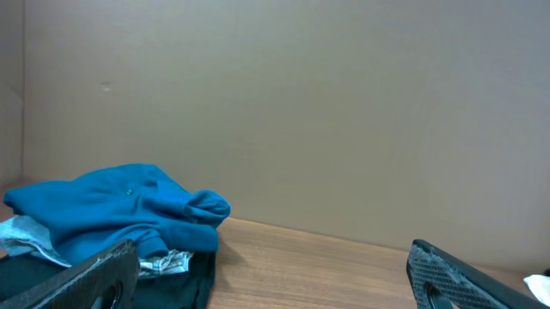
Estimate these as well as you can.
Prompt: Where along the depth axis is the black garment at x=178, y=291, counting from the camera (millimeters)? Leave out the unit.
Response: 372

Prompt: From the wrist camera, does the black garment show up left or right of the gripper?
Response: left

Prompt: In the wrist camera image, does the gripper need to move up or down to point straight at the black garment?
Response: down

